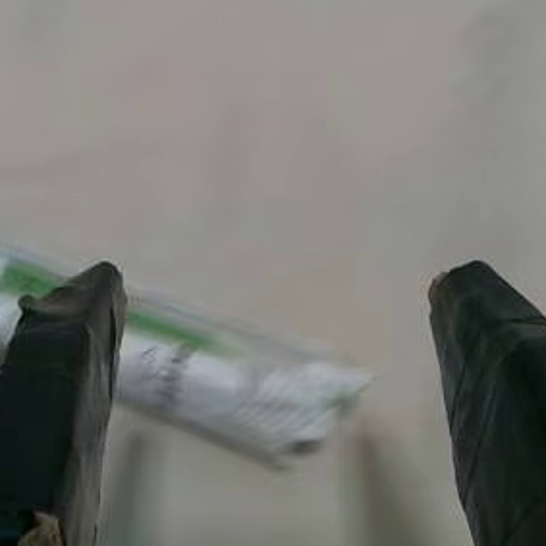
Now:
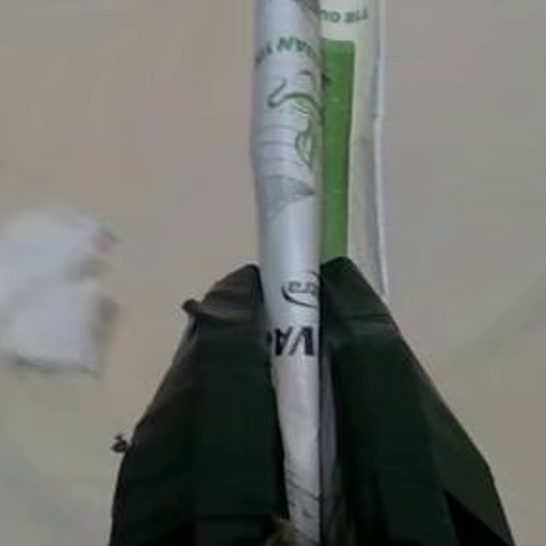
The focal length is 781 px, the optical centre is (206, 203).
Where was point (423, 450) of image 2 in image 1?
on the gripper
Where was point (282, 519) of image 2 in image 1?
on the gripper
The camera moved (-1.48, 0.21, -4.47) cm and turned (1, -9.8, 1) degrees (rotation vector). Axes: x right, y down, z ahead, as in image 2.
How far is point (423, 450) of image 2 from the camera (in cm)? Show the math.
Match in image 1: it moves with the camera, so can't triangulate
Estimated depth ≈ 6.7 cm
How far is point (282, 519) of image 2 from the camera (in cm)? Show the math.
Match in image 1: it moves with the camera, so can't triangulate
Estimated depth ≈ 6.3 cm
